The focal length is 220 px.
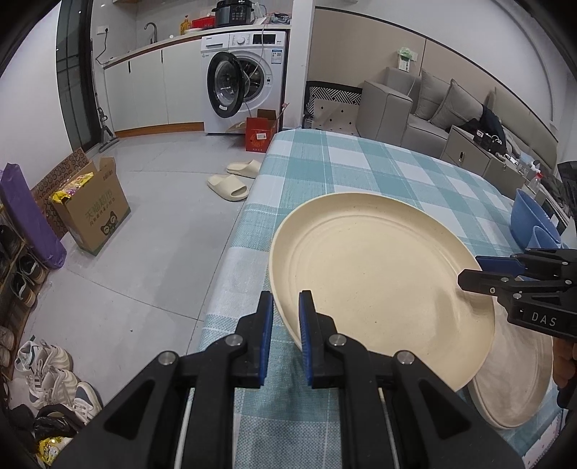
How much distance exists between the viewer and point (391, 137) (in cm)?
122.7

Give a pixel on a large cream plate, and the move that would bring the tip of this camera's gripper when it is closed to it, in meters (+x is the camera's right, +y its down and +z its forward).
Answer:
(379, 284), offset (0.071, 0.000, 0.027)

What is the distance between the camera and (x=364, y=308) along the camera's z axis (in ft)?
0.47

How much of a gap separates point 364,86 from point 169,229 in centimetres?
189.3

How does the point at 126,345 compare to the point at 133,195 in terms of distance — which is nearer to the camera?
the point at 126,345

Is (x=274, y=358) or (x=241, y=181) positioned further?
(x=241, y=181)

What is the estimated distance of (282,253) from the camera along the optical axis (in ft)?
0.50

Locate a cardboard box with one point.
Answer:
[90, 213]

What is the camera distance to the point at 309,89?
1.66m

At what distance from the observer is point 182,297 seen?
0.65 m

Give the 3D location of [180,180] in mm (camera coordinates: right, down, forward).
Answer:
(-592, -332, 1101)

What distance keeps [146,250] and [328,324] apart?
884 millimetres

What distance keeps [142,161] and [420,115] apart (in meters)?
2.23

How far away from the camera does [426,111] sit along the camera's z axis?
1.35m

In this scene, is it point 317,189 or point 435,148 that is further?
point 435,148

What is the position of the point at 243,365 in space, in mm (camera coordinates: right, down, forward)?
(-15, 42, 65)

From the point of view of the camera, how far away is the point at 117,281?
2.098ft

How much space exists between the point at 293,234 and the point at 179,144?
66.80 inches

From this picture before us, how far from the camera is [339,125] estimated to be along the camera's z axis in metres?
1.89
